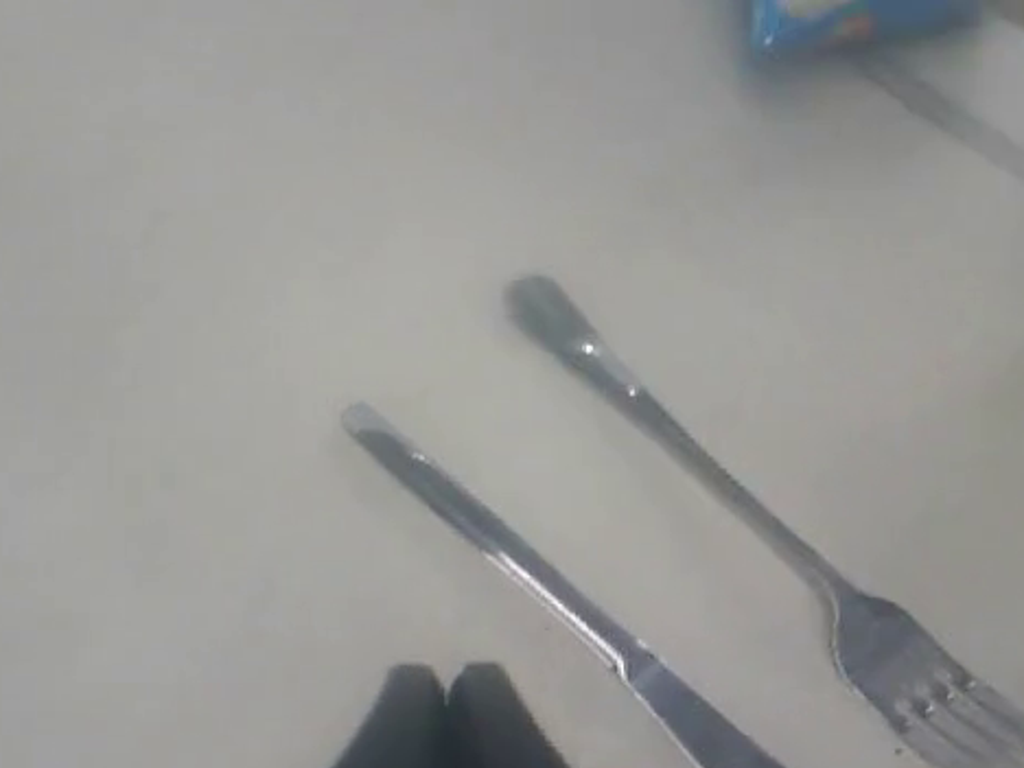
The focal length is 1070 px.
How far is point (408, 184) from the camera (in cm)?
36.7
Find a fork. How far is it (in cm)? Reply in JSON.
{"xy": [946, 712], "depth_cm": 27.1}
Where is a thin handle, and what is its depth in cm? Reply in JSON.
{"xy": [548, 316], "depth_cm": 33.9}
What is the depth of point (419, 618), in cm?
28.9
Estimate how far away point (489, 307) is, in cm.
34.1
